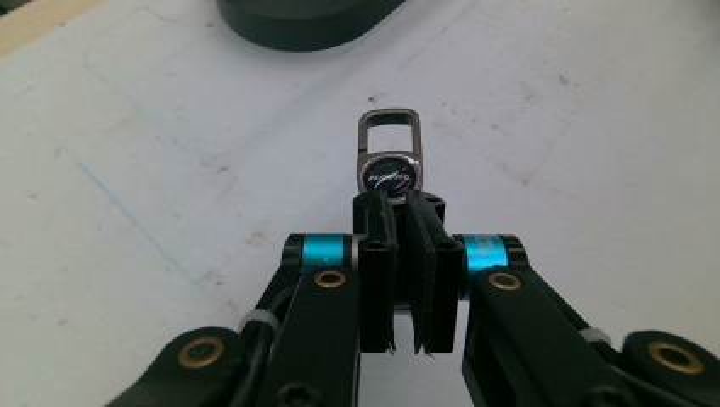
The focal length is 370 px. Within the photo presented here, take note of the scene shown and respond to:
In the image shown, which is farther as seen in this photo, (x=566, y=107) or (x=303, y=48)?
(x=303, y=48)

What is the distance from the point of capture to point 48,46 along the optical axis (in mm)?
295

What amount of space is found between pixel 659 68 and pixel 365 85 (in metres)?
0.228

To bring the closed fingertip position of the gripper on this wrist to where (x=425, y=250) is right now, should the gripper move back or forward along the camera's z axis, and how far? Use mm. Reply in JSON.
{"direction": "back", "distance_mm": 31}

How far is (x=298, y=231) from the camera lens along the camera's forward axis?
0.225 metres

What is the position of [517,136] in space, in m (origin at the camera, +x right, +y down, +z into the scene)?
(0.109, -0.047, 0.255)

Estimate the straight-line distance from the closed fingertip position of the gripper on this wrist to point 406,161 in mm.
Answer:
48

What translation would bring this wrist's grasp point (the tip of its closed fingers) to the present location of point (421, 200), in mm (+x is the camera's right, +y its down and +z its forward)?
(10, -8, 2)

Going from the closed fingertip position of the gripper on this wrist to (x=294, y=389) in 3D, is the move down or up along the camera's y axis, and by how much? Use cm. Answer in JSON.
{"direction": "down", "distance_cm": 1.7}

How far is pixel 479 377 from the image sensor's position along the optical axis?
0.073 metres

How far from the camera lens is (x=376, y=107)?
26.6cm

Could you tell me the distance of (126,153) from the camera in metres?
0.250

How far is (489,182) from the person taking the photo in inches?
9.41

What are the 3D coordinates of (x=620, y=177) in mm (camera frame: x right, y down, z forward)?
(171, -17, 241)

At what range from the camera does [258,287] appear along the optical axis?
0.210m

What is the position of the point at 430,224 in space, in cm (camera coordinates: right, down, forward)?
(1.8, 0.5, 9.3)

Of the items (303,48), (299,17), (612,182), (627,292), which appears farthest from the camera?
(303,48)

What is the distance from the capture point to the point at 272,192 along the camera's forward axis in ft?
0.776

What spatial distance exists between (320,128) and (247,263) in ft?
0.345

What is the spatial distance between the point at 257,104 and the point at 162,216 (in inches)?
4.01

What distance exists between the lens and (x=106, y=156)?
249 mm

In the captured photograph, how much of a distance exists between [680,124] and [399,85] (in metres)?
0.200

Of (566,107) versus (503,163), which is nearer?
(503,163)

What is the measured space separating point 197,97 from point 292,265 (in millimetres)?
233

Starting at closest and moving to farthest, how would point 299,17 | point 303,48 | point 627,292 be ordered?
point 627,292
point 299,17
point 303,48

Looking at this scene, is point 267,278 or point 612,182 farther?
point 612,182

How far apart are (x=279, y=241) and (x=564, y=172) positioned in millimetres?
190
